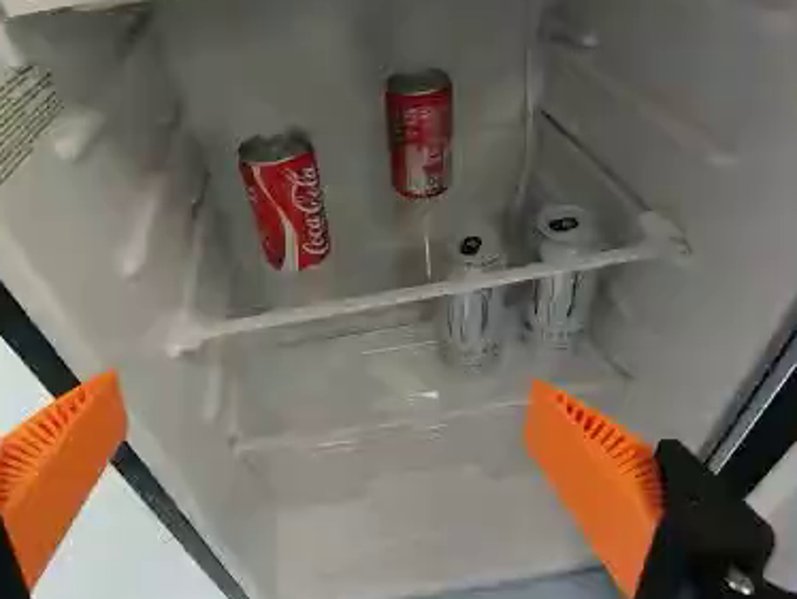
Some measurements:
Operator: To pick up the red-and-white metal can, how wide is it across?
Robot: About 0.054 m.
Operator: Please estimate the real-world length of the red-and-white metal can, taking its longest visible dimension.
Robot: About 0.110 m.
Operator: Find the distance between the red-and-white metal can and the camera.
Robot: About 0.384 m.
